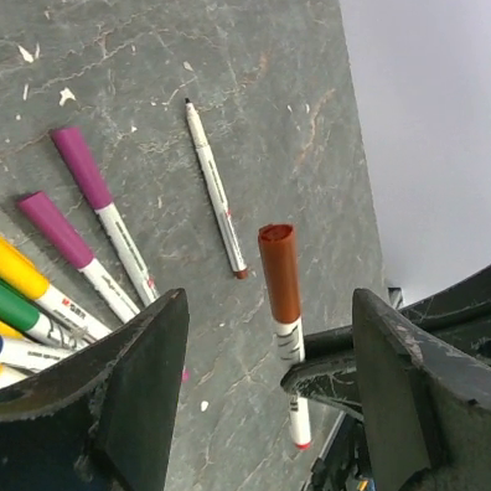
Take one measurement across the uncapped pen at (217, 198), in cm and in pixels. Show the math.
Real size ≈ 12.8 cm
Opposite edges: (188, 100), (242, 277)
Apparent size = √((242 − 188)² + (277 − 100)²) = 185 px
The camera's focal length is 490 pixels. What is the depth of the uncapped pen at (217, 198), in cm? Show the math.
Distance = focal length × real size / apparent size = 490 × 12.8 / 185 = 33.9 cm
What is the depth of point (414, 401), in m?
0.080
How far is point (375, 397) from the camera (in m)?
0.112
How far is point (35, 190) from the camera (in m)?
0.216
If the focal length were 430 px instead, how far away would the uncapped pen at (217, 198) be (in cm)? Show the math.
Distance = focal length × real size / apparent size = 430 × 12.8 / 185 = 29.8 cm
